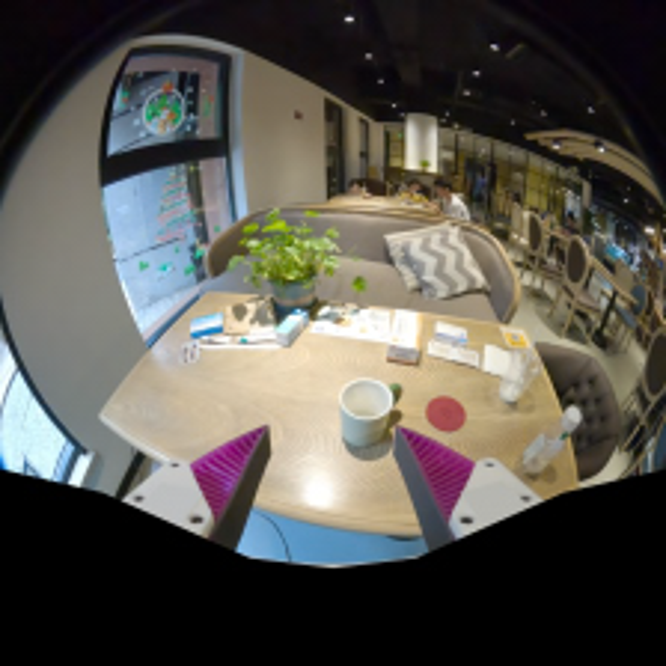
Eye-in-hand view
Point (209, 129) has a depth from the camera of 49.2 in.
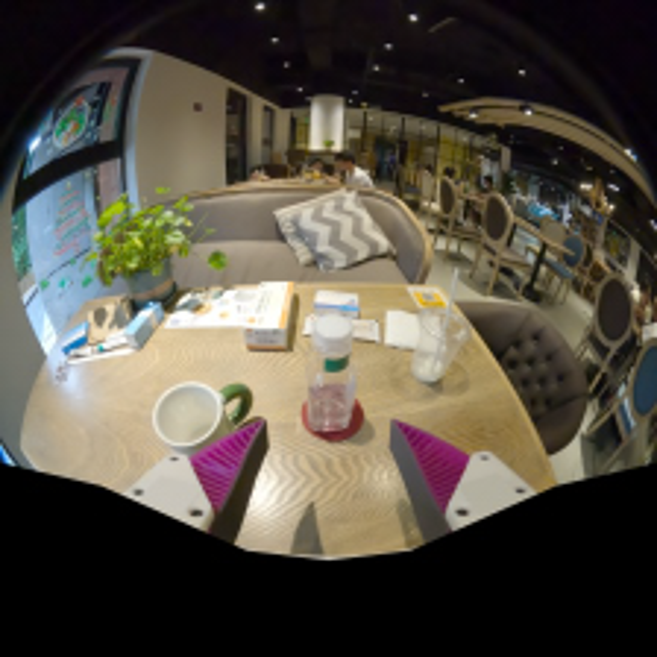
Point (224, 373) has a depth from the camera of 16.1 in.
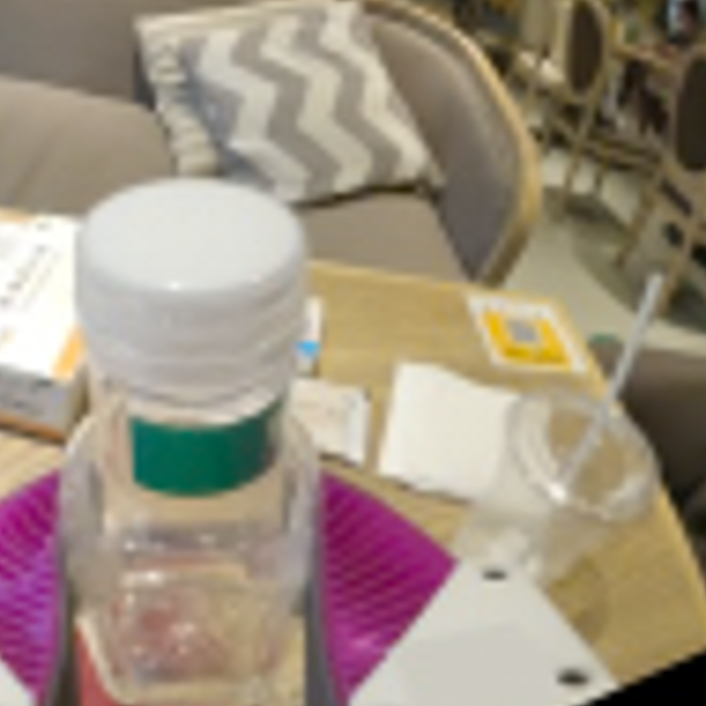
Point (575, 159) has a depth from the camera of 111.4 in.
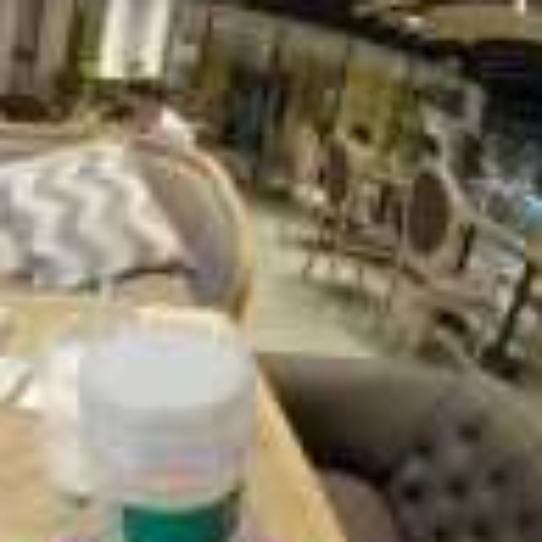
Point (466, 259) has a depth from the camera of 129.3 in.
